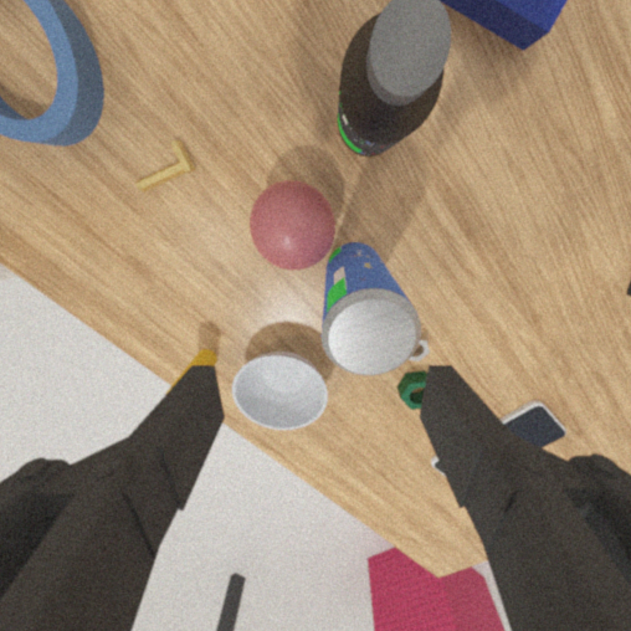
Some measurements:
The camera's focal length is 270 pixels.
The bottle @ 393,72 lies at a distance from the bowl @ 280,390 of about 30 centimetres.
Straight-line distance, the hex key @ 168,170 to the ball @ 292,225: 13 centimetres.
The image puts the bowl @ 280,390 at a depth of 32 centimetres.
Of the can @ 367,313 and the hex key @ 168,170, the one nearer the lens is the can.
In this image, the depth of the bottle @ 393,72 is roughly 11 centimetres.
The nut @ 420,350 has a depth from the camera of 29 centimetres.
